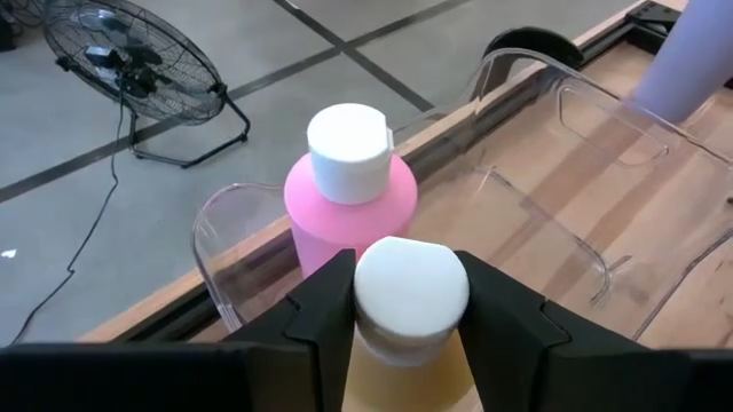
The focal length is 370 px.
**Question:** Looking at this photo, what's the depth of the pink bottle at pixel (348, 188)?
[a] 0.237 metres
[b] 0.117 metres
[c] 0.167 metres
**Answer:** b

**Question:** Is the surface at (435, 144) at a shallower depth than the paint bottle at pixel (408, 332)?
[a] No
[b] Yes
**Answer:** a

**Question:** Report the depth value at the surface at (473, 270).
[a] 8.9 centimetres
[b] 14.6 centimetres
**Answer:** a

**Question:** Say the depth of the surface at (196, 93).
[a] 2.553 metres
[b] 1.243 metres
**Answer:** b

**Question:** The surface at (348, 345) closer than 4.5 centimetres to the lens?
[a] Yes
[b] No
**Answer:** b

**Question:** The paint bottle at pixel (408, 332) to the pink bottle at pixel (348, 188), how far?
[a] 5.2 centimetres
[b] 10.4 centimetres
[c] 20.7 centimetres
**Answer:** a

